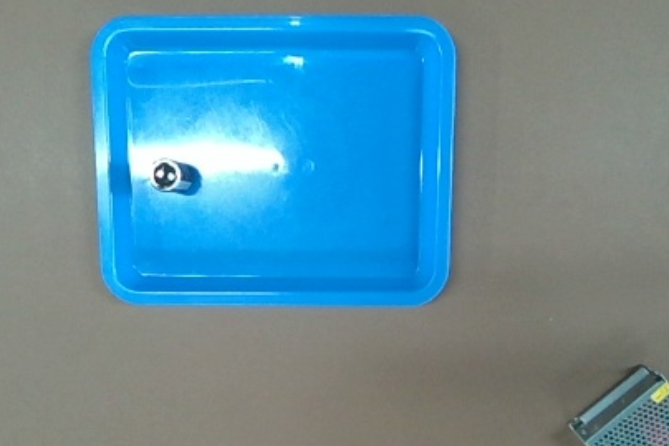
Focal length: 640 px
**Question:** With the gripper opened to 16 centimetres, will the tray fit between the fingers? Reply YES or NO.
**Answer:** NO

**Question:** If I'm looking through this camera, how far away is the tray? [cm] No need to be exact. Spell it out.
**Answer:** sixty-four centimetres

